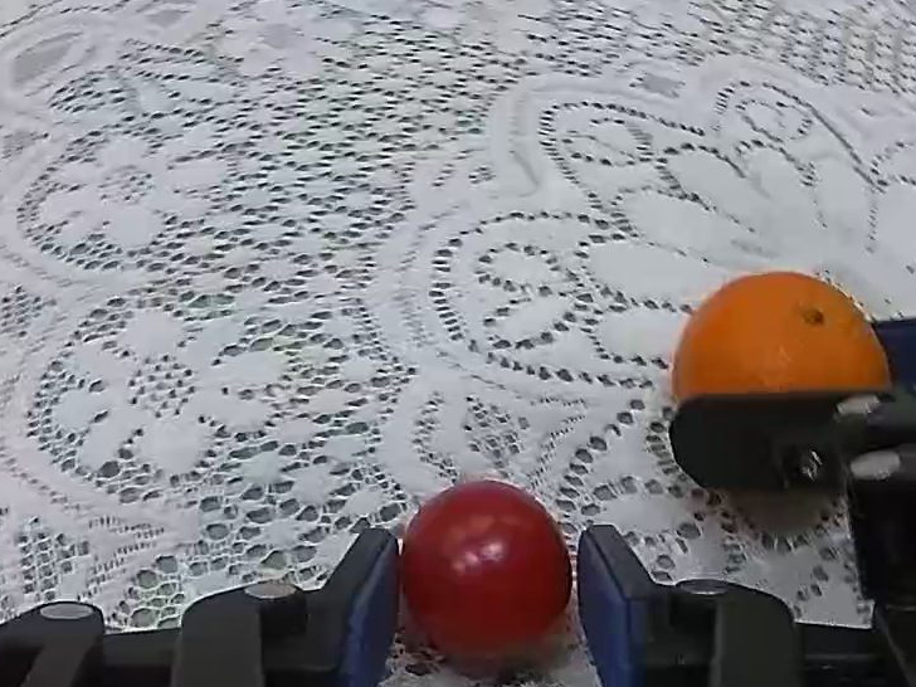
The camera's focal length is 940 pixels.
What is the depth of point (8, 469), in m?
0.180
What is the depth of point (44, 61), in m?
0.290
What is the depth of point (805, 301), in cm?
18.6
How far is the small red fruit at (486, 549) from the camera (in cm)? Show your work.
Actual span ≈ 3.5 cm
Endpoints: (486, 481), (486, 676)
Span in pixels = 676 - 481 = 195 px
Distance from the camera = focal length × actual span / span in pixels = 940 × 3.5 / 195 = 16.9 cm
